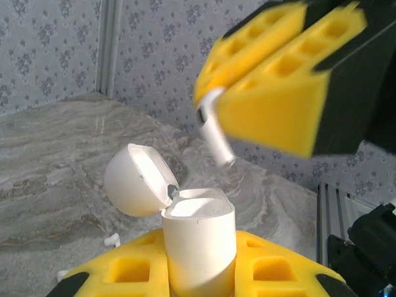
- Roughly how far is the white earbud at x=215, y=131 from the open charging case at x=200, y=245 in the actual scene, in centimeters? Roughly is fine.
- Around 4 centimeters, point to point.
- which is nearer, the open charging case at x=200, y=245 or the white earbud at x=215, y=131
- That would be the open charging case.
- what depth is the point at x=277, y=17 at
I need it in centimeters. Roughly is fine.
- 11 centimeters from the camera.
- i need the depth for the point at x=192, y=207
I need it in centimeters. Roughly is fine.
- Approximately 8 centimeters.
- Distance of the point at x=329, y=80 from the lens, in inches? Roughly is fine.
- About 3 inches from the camera.
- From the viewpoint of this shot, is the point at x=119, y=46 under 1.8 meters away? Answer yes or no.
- Yes
